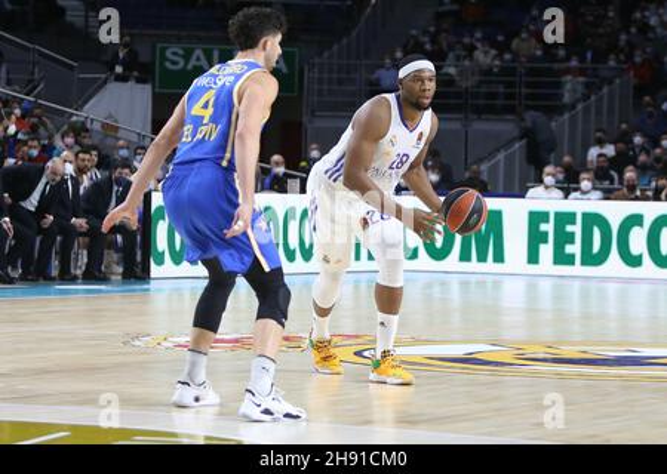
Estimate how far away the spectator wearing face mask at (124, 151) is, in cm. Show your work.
Edge pixels: (123, 139), (123, 159)
Physical size: about 34.8 cm
Size in the image = 159 - 139 = 20 px
Focal length: about 1550 px
Distance from the camera = focal length * physical size / size in the image = 1550 * 34.8 / 20 = 2697.0 cm
